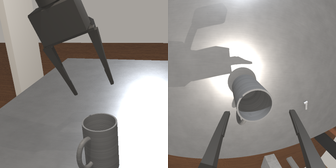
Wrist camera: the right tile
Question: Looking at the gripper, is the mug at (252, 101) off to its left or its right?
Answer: Left

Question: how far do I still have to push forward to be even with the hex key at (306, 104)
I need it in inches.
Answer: About 7.8 in

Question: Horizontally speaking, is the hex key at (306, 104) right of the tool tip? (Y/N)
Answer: Y

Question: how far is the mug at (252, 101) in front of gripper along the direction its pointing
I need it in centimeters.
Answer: About 12.3 cm

